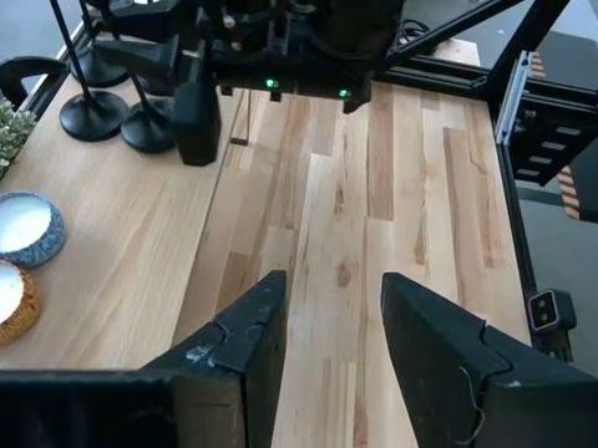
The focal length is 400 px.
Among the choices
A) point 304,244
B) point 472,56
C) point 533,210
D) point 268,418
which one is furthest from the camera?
point 533,210

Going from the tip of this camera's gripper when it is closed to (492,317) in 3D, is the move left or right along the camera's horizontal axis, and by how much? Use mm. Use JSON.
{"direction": "right", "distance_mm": 245}

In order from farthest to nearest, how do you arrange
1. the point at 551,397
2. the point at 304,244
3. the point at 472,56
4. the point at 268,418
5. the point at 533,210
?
the point at 533,210 > the point at 472,56 > the point at 304,244 > the point at 268,418 > the point at 551,397

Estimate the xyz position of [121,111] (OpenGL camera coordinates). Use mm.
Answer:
(-189, 120, -427)

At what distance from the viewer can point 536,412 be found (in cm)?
4.7

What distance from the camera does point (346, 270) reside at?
0.538m

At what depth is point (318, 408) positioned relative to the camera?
1.463ft

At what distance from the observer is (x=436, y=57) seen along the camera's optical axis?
2.507 ft

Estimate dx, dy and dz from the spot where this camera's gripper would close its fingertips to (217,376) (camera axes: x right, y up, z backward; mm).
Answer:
(-22, -2, 53)

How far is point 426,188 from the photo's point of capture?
2.050 ft

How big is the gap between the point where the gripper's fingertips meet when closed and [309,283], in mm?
417

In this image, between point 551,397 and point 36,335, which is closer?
point 551,397

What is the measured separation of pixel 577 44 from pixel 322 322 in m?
0.911

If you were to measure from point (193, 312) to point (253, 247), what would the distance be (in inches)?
4.53

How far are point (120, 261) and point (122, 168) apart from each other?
4.09 inches

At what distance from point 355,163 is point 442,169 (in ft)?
0.472

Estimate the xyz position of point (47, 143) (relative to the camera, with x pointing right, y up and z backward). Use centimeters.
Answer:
(-25.3, 8.1, -40.5)

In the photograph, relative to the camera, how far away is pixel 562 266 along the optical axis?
149.2cm

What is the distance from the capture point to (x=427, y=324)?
0.076 metres

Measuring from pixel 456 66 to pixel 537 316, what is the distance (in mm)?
469

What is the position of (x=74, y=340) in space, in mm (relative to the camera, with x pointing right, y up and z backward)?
(-176, -91, -313)

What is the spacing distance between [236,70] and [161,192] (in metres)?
0.150

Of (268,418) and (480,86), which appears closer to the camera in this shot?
(268,418)

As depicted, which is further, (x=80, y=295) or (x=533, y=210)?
(x=533, y=210)

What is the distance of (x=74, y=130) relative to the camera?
1.337 ft

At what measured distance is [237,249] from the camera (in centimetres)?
53.5

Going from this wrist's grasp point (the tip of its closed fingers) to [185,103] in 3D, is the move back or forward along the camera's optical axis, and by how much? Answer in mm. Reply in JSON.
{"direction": "forward", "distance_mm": 160}
